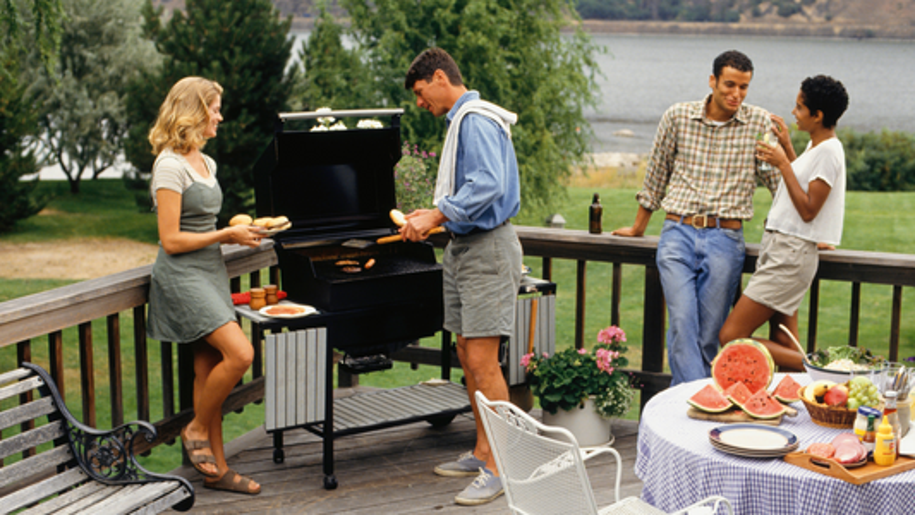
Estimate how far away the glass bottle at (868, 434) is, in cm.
279.3
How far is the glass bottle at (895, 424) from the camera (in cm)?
276.8
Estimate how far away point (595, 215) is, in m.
5.04
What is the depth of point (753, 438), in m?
2.89
